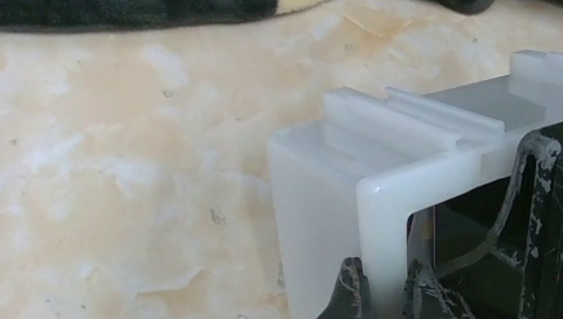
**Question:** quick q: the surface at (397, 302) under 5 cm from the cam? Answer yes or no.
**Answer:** no

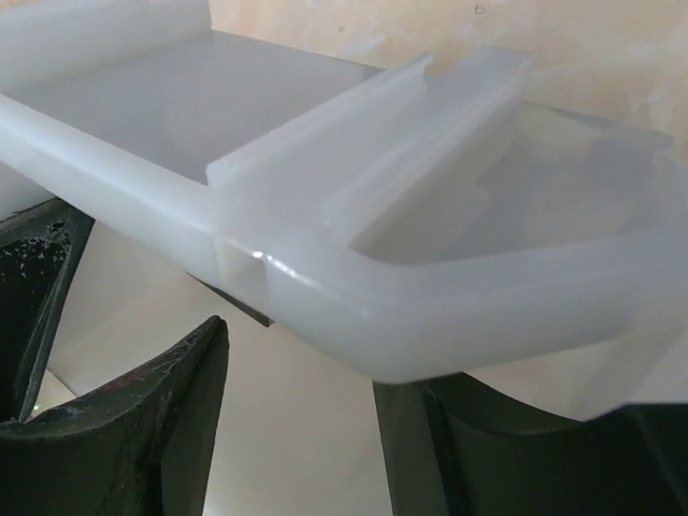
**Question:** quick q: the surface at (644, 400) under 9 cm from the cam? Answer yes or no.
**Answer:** no

